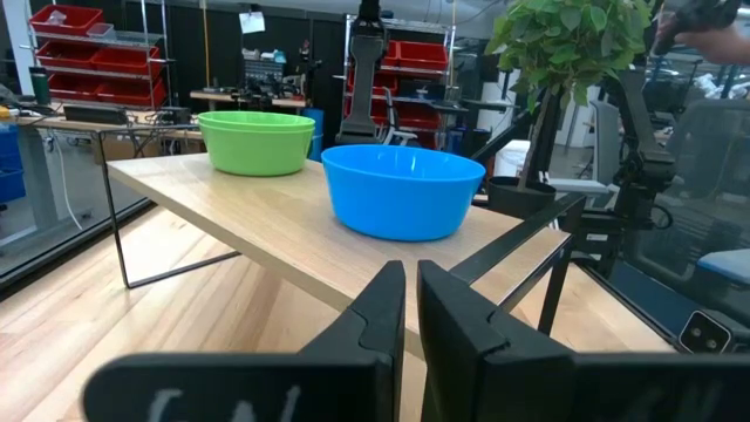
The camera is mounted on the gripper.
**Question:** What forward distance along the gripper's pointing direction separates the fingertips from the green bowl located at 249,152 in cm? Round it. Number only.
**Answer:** 26

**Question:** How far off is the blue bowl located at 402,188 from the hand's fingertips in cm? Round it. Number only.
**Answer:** 13

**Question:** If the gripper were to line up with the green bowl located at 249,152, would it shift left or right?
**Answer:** left

